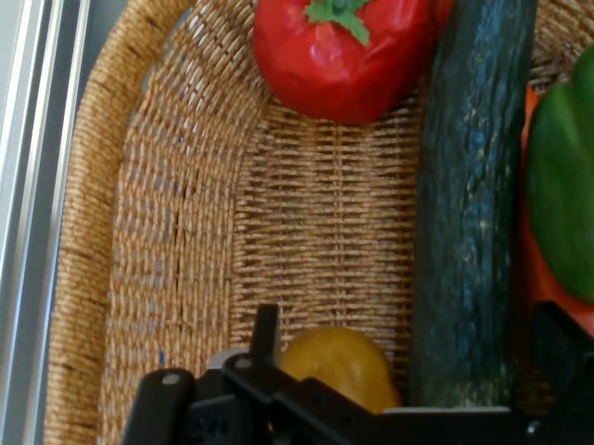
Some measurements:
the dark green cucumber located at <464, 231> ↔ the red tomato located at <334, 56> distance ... 3 inches
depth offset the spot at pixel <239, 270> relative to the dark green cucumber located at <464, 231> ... 3 inches
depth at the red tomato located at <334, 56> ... 9 inches
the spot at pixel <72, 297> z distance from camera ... 9 inches
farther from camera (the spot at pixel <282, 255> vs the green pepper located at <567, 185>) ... the spot at pixel <282, 255>
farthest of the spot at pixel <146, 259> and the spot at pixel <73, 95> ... the spot at pixel <73, 95>
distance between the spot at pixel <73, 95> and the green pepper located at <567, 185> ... 15 inches
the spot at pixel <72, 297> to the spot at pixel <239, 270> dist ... 3 inches
